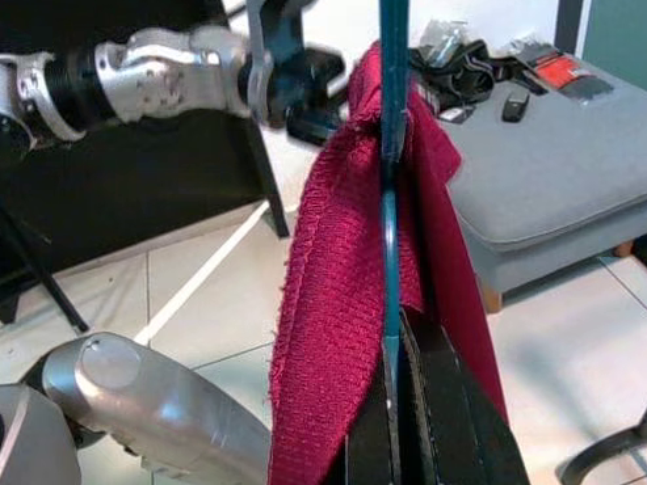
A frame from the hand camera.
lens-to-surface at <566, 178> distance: 94.2 centimetres
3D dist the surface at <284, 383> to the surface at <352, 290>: 1.9 centimetres
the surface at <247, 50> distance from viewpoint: 38.5 centimetres
